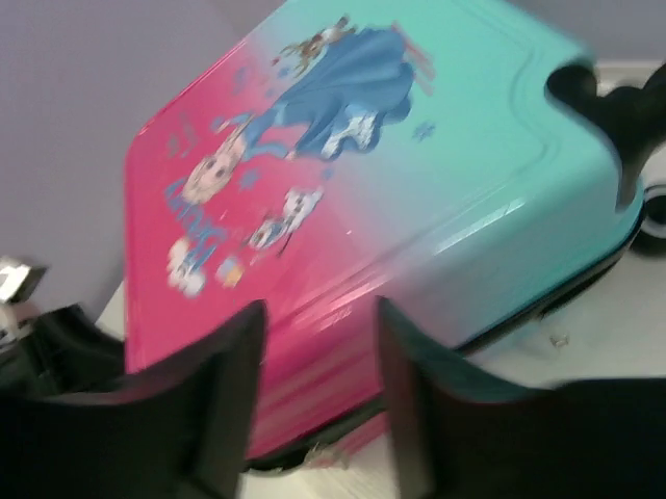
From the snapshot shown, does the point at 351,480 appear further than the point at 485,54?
Yes

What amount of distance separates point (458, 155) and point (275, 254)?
13.0 cm

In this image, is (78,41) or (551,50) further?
(78,41)

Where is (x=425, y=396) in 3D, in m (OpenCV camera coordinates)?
(0.016, 0.026, 0.073)

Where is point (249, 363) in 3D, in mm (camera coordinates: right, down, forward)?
(-25, 32, 119)

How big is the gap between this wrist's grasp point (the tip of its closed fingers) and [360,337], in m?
0.092

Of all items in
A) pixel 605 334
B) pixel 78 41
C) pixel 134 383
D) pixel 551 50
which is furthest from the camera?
pixel 78 41

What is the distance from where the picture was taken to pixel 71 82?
65.3 centimetres

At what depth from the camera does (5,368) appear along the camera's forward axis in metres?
0.338

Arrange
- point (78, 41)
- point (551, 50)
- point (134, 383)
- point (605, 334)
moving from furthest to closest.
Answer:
point (78, 41), point (605, 334), point (551, 50), point (134, 383)

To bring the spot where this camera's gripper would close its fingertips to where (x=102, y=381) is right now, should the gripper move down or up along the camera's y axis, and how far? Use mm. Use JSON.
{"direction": "down", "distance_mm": 93}

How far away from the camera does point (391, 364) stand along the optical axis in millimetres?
115

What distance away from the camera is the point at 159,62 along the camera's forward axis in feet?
2.404

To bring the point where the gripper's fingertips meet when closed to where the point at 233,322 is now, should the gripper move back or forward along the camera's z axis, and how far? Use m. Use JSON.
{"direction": "back", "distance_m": 0.032}

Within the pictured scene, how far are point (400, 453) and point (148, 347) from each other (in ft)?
0.785

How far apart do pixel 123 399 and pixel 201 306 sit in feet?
0.746

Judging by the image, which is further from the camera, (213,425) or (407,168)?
(407,168)

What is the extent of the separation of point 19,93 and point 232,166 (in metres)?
0.521

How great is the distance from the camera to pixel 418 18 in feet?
0.926

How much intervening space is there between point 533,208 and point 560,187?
15 mm

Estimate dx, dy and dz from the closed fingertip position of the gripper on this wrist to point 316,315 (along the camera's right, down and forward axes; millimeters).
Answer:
(-5, 18, 91)

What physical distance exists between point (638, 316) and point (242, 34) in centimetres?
81.7

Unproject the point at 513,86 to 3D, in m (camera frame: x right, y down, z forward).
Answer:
(0.098, -0.091, 0.223)

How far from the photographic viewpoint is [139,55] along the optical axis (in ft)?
2.318

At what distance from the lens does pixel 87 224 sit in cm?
74.4

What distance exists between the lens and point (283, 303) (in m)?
0.256

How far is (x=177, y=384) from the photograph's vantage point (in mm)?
74
